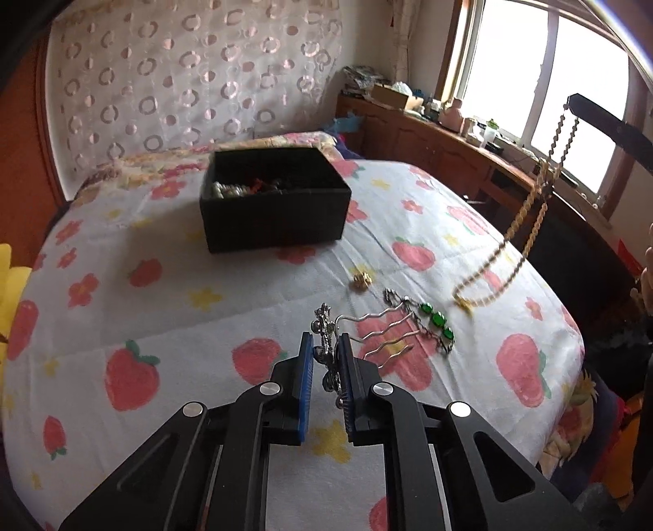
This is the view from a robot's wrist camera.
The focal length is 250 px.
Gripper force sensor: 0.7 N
Would the small gold trinket located at (x=361, y=280) be farther from the viewpoint than the silver hair comb located at (x=369, y=333)? Return JSON.
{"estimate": true}
How far does the point at (x=340, y=190) lie from the point of view of this shot? Report lengths in millimetres. A rough figure will do. Return JSON.
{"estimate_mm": 201}
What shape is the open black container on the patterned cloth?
It is a rectangular box shape.
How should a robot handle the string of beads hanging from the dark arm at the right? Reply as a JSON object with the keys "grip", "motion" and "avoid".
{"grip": "light but secure", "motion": "slow and smooth, lowering it gently", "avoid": "yanking it or snagging it on other items"}
Which is nearer to the camera, would you say: the strawberry-print cloth located at (x=135, y=286) or the point at (x=376, y=89)? Return JSON.
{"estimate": "strawberry-print cloth located at (x=135, y=286)"}
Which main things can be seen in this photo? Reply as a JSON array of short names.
["black box", "fruit-print cloth", "beaded strand", "silvery wavy-pronged piece", "small gold trinket", "window", "patterned curtain", "wooden cabinet", "black gripper"]
Estimate the distance between the camera and the black box located at (x=274, y=200). Report lengths in millimetres. A rough figure will do. Return JSON.
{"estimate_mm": 188}
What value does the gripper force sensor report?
The gripper force sensor reports 0.7 N.
